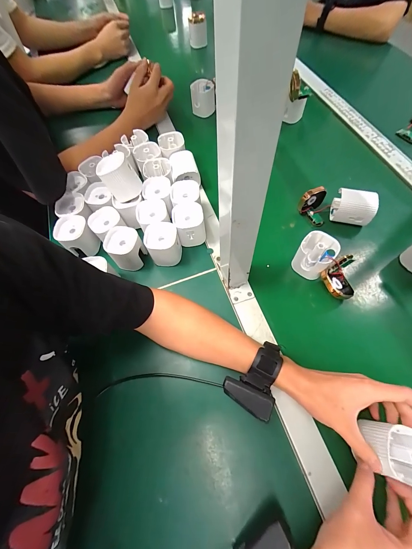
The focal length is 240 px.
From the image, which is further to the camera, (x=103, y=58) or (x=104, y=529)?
(x=103, y=58)

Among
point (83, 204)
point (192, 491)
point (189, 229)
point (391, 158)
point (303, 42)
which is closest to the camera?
point (192, 491)

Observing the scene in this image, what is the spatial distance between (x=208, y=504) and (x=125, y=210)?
0.459m

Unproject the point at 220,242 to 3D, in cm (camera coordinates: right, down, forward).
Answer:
(2.8, -6.3, 47.8)

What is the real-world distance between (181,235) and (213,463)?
13.59 inches

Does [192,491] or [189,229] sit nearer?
[192,491]

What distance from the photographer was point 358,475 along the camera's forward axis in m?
0.281

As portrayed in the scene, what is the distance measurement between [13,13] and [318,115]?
1144 millimetres

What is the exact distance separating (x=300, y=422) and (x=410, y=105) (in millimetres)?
1261

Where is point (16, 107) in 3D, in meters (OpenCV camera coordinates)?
(-0.271, -0.239, 0.348)

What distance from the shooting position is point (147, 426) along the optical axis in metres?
0.354

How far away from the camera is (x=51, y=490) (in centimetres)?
20.3

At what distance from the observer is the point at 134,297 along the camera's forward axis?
32.7 centimetres

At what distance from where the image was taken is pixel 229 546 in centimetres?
28.7

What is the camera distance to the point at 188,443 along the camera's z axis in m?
0.341

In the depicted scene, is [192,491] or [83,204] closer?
[192,491]

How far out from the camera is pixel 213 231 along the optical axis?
48.2 centimetres

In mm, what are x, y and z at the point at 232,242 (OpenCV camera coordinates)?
(33, -39, 296)

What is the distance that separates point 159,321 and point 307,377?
8.20 inches

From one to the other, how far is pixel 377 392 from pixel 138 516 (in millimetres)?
324

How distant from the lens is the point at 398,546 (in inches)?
8.94

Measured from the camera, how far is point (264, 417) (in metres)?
0.306

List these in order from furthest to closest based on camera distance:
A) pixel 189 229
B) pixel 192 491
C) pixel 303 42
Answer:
1. pixel 303 42
2. pixel 189 229
3. pixel 192 491
